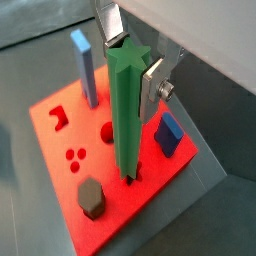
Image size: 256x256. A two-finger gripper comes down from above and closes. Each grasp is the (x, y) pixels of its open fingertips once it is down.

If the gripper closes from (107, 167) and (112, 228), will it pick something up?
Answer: No

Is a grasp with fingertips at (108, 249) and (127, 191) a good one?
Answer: No

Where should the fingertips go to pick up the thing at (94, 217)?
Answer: [[76, 217], [108, 185]]

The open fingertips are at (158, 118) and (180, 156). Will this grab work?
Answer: Yes

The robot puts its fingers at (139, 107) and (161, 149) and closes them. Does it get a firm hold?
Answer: No

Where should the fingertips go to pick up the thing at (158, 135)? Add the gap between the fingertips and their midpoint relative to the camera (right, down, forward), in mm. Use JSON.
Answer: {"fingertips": [[153, 119], [181, 158]], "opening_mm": 67, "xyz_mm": [70, 12, 260]}

